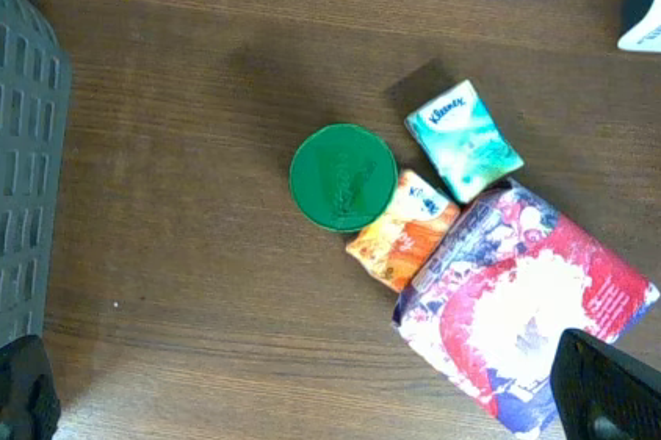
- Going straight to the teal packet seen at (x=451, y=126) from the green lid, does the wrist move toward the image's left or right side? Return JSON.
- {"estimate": "right"}
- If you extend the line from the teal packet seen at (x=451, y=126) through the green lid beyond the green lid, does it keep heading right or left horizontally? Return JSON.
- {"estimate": "left"}
